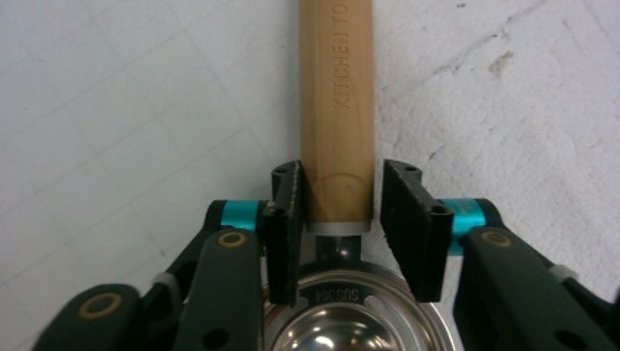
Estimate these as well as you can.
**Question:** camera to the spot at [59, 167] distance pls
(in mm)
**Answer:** Around 104 millimeters.

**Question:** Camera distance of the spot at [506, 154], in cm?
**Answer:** Around 11.3 centimeters.

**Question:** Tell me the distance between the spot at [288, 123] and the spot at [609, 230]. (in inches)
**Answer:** Around 4.7 inches.

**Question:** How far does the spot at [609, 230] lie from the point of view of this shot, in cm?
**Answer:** Around 11.3 centimeters.

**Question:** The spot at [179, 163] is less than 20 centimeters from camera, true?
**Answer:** Yes.

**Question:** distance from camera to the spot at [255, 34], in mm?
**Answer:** Around 107 millimeters.

